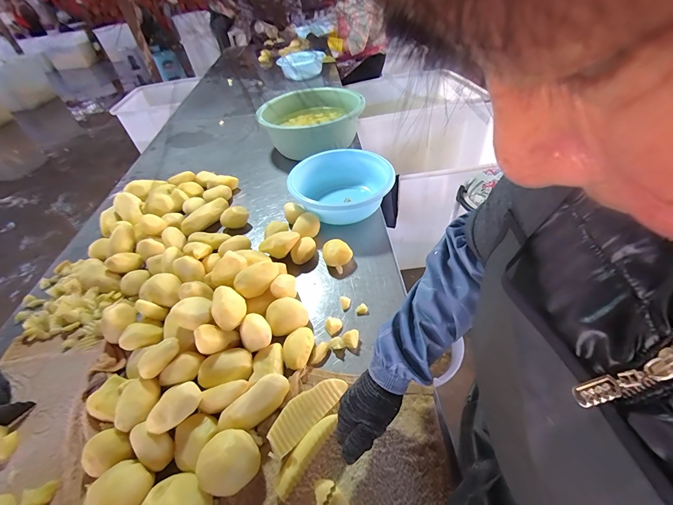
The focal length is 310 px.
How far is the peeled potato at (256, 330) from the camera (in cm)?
57.2
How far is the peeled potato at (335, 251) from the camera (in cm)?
74.3
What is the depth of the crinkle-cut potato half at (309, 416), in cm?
48.3
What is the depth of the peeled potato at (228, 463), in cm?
43.7
